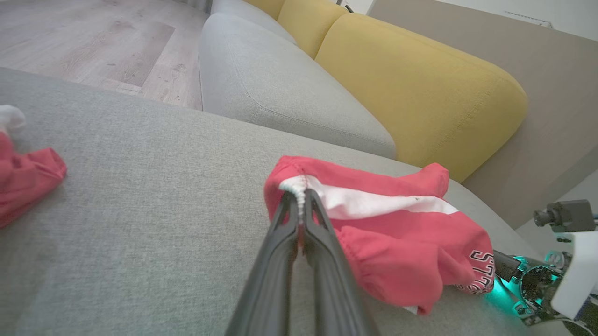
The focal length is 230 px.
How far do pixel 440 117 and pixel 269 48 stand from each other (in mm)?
638

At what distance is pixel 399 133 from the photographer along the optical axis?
0.83m

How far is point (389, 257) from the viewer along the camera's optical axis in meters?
0.10

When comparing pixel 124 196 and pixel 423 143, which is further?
pixel 423 143

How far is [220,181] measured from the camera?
0.20 m

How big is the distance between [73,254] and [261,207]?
122mm

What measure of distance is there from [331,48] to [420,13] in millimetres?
506

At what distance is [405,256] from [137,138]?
0.750 feet

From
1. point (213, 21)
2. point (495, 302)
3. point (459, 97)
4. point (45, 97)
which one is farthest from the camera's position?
point (213, 21)

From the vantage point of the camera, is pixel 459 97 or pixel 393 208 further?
pixel 459 97

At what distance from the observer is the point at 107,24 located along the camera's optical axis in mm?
1264

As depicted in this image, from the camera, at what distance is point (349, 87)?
1128 millimetres

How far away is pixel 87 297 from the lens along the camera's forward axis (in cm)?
10.6

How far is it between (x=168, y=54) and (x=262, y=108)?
119.4 centimetres

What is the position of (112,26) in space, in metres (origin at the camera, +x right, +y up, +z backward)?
(-1.087, 0.891, -1.270)

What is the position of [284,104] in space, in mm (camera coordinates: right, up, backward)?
(-34, 176, -543)

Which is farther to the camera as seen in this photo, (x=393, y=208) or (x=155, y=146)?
(x=155, y=146)

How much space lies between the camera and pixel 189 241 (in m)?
0.15

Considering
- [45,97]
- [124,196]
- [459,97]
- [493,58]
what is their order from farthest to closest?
[493,58], [459,97], [45,97], [124,196]

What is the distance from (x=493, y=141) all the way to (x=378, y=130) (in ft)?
1.27

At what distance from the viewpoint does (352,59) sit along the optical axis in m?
1.15

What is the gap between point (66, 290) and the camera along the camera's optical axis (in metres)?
0.10

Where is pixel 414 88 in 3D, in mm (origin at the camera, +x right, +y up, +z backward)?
(411, 321, -808)
